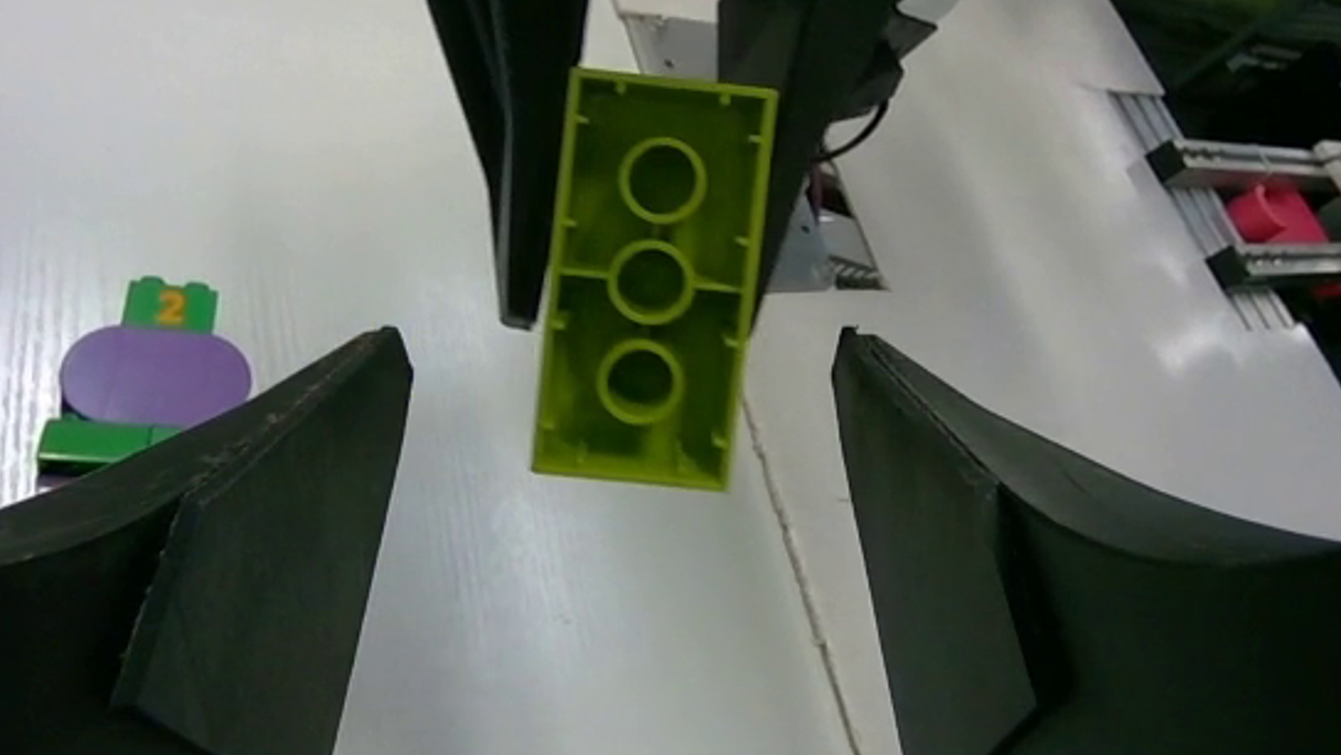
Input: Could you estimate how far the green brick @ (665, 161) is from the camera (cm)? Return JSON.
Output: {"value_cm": 15}
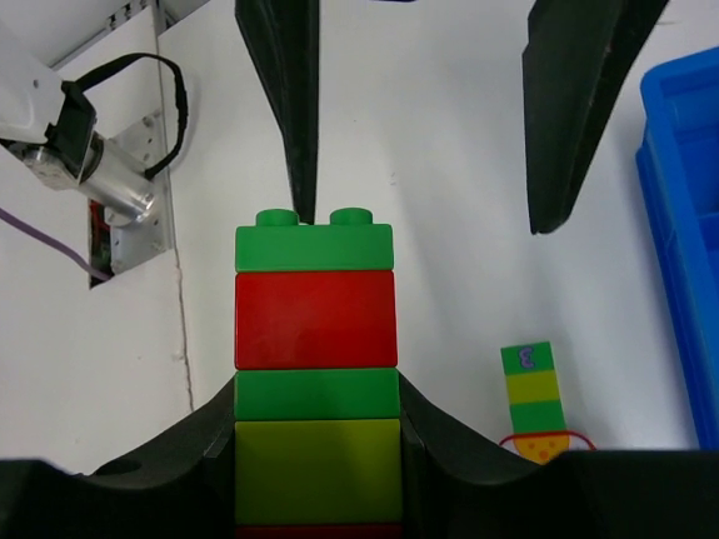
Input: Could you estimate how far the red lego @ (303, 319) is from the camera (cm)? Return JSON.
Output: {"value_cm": 10}
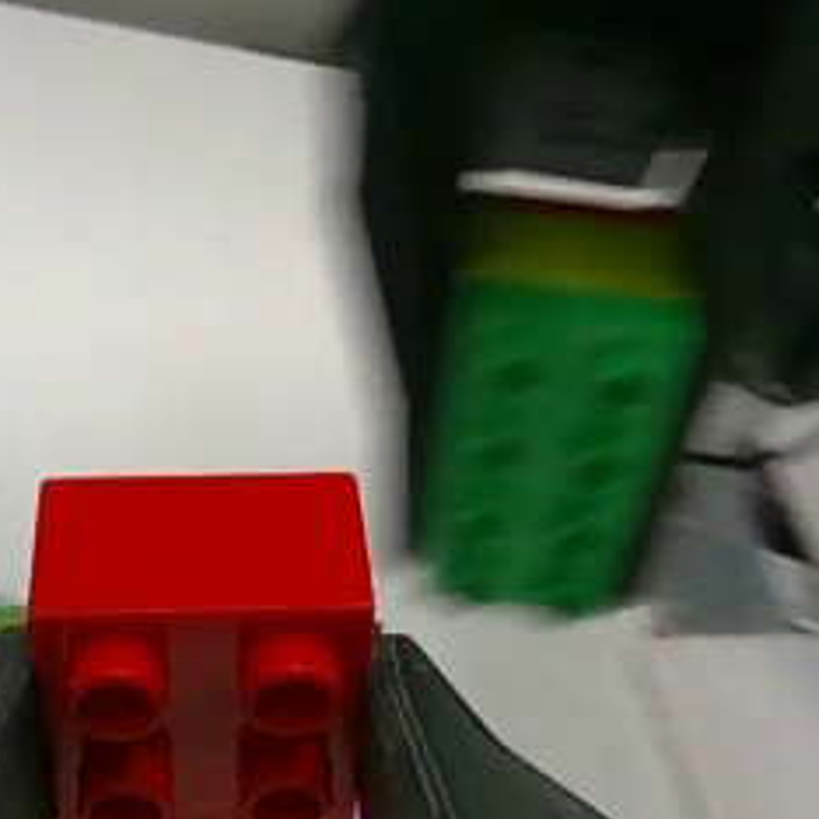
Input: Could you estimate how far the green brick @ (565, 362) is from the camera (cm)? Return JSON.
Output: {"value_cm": 21}
